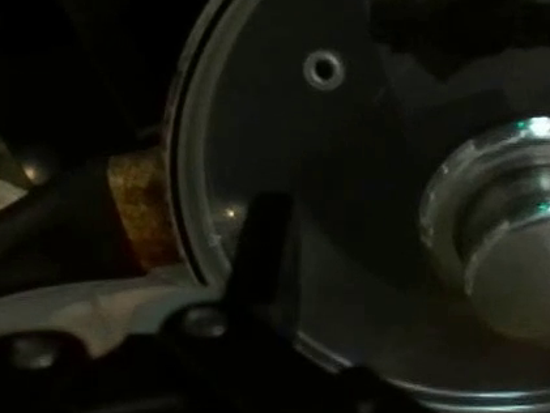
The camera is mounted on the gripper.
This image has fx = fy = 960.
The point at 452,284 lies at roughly 25.7cm from the camera.
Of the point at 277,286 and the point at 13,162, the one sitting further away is the point at 13,162.
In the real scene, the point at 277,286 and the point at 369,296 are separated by 16.1cm, point to point.
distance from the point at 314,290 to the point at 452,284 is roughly 5.0cm
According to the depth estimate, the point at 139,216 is 27.2cm from the camera.
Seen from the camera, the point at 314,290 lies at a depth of 29.1cm.
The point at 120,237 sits 27.4cm from the camera.
